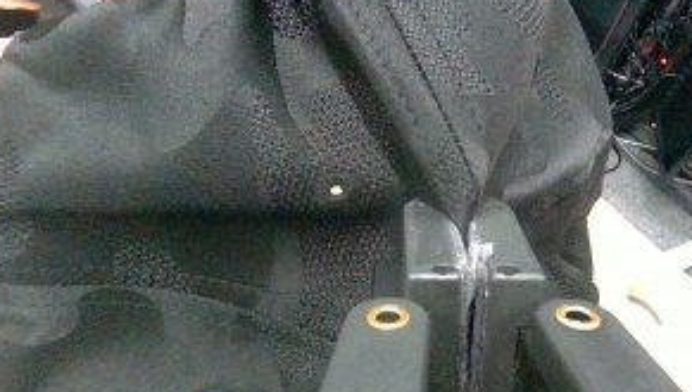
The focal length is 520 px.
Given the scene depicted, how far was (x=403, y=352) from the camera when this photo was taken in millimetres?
65

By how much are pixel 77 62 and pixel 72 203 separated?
37 mm

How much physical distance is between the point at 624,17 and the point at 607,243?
1185mm

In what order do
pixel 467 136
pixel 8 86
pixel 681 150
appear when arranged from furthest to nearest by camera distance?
pixel 681 150 > pixel 8 86 > pixel 467 136

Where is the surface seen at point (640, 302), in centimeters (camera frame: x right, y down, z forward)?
(28.9, 10.5, 47.4)

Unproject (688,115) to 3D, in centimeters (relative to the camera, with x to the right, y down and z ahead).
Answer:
(119.5, -28.4, 168.9)

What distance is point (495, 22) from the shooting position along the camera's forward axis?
133 millimetres

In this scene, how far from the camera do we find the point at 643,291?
48.6cm

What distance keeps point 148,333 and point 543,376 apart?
9.0 centimetres

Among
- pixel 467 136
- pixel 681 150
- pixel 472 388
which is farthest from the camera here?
pixel 681 150

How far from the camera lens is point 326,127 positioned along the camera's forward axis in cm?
11.7

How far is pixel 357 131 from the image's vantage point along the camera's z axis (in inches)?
4.58

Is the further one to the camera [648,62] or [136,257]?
[648,62]

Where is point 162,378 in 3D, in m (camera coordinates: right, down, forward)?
(-0.040, 0.041, 0.117)

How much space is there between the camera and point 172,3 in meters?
0.133

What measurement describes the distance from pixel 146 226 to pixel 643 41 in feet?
7.131

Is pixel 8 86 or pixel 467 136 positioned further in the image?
pixel 8 86

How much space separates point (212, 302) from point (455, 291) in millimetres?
65

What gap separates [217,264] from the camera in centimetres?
12.4

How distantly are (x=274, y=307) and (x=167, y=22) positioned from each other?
7.3 cm

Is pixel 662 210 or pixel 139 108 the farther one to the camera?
pixel 662 210

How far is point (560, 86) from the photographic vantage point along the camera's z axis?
0.148 metres

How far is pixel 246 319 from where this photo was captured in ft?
0.400
